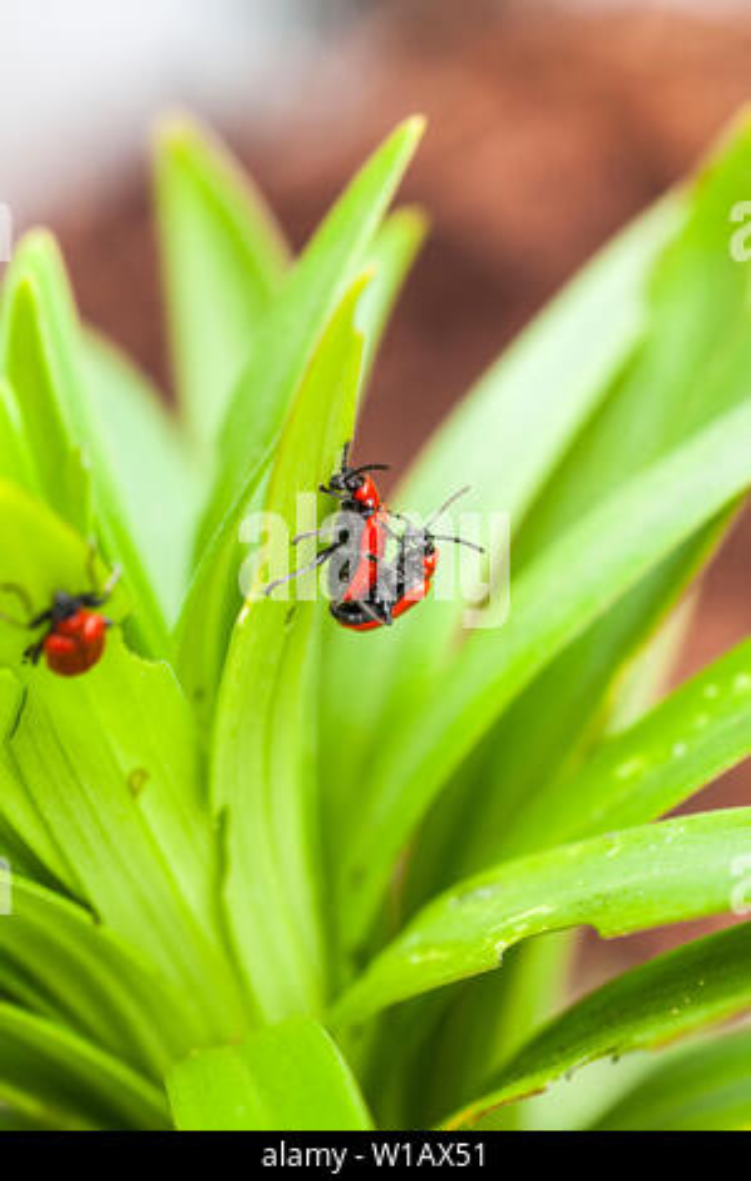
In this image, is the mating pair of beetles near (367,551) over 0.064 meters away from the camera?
yes
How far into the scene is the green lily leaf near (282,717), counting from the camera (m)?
0.103
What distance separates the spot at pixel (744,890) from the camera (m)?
0.090
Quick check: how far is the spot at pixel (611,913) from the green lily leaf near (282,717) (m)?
0.021
